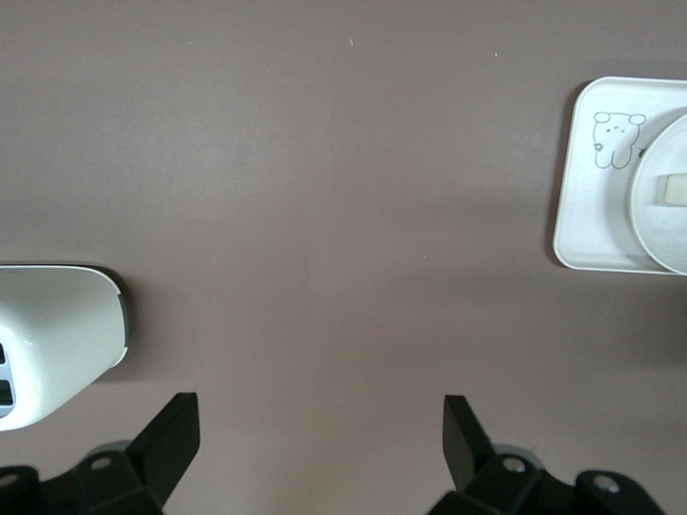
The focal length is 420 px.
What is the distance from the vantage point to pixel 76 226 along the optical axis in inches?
19.84

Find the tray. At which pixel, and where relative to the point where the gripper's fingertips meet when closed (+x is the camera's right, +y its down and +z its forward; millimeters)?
(601, 204), offset (316, -132, 332)

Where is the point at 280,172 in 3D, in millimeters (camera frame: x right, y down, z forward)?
(-78, -106, 491)

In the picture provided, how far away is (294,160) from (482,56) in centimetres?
24.3

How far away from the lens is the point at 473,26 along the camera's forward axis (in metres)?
0.460

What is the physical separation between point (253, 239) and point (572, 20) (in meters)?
0.440

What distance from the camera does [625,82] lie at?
0.467 meters

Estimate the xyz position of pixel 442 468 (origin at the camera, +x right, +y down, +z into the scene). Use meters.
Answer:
(0.133, 0.287, 0.575)

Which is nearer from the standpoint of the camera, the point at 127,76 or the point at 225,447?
the point at 127,76

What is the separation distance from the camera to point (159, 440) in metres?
0.119

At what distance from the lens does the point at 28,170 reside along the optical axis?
49.0cm

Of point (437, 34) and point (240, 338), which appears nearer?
point (437, 34)

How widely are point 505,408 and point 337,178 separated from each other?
0.375 m

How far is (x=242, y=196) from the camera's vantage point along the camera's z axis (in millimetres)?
497

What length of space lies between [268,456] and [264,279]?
25.2 cm

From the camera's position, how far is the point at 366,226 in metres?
0.505

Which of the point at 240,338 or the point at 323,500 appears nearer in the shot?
the point at 240,338

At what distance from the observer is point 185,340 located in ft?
1.756
